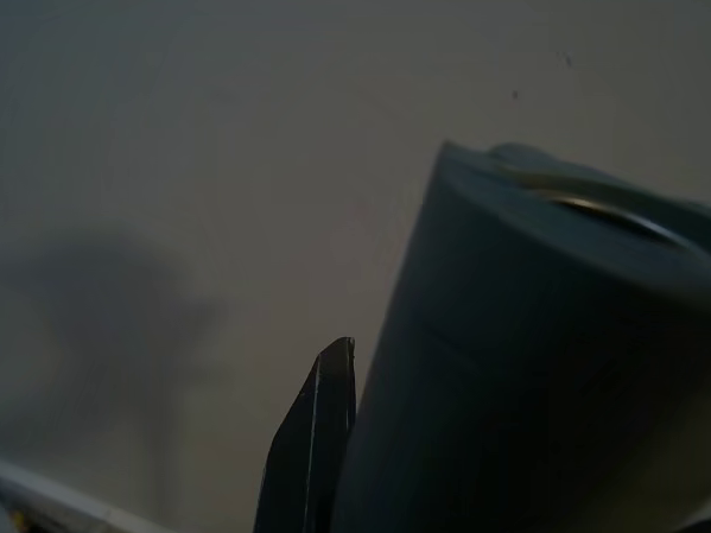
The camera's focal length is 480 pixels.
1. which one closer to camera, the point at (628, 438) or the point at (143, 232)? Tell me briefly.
Should be the point at (628, 438).
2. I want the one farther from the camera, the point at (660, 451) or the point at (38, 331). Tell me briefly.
The farther one is the point at (38, 331).
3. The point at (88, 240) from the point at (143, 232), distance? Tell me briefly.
Roughly 1.6 inches.
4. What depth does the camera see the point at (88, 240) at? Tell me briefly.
Depth: 11.8 inches.
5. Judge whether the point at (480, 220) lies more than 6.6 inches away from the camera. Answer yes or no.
no
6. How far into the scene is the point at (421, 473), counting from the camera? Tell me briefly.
It's 2.7 inches away.
